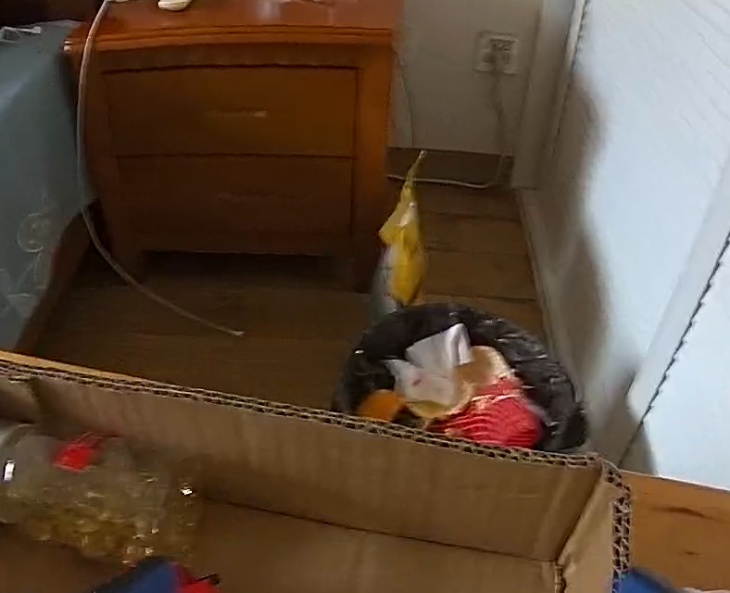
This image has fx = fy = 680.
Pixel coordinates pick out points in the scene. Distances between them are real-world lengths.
The vector from point (x=199, y=32) to point (x=462, y=538) has a length of 845 millimeters.
Comparing how far point (x=199, y=32) and point (x=488, y=303) are from the camera, the farther is point (x=488, y=303).
The camera's distance to point (x=462, y=538) comes out to 241 millimeters.
From the lens, point (x=210, y=576) is about 230 millimeters away.
Between point (x=711, y=159) and point (x=415, y=335), the one that lies farther from the camera is point (x=415, y=335).
